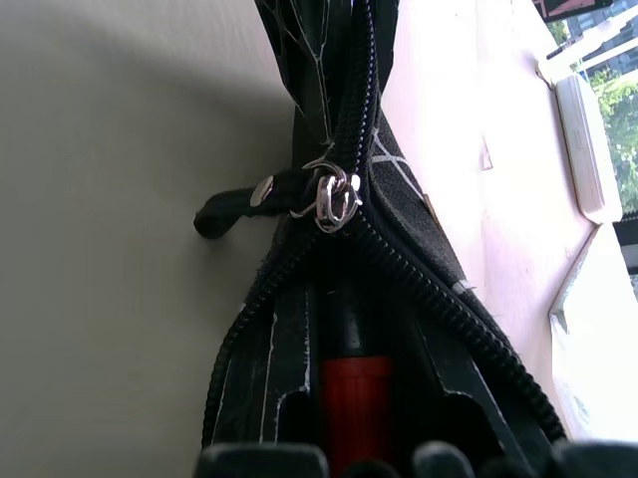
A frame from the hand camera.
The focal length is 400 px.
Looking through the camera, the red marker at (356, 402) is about 6.5 cm away.
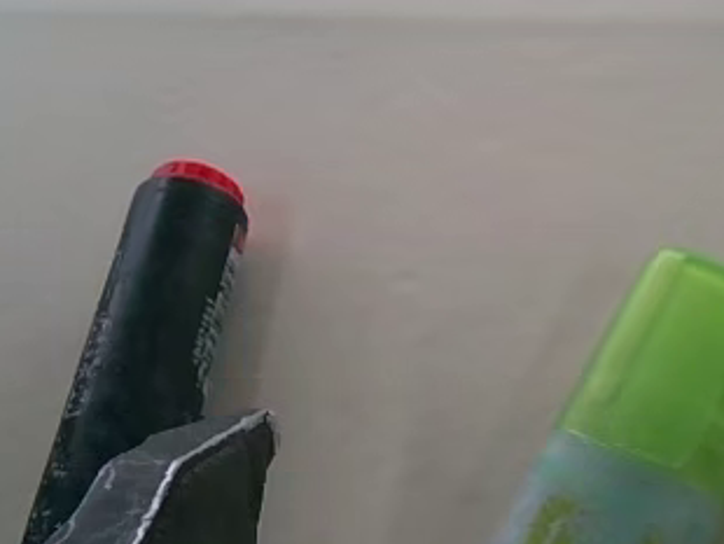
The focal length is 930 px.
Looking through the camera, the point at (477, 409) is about 13.3 cm away.
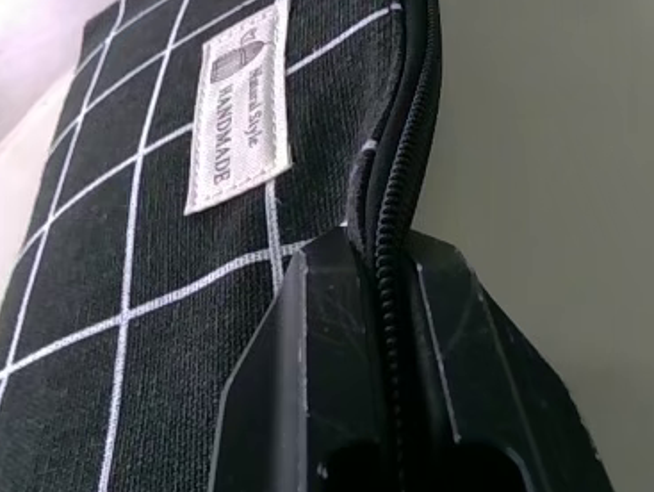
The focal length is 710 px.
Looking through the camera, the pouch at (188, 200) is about 13.5 cm away.
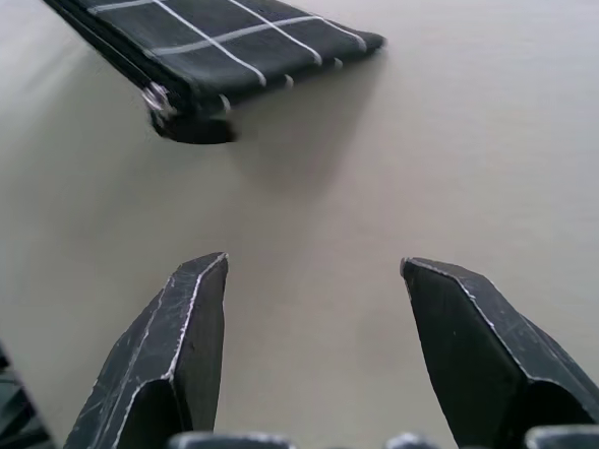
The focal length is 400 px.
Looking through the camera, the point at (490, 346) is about 6.4 cm away.
